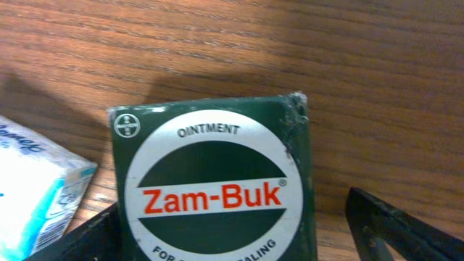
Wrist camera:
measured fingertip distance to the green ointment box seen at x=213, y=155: 36 mm
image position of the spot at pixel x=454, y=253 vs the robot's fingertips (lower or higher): lower
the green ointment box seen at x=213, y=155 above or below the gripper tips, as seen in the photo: above
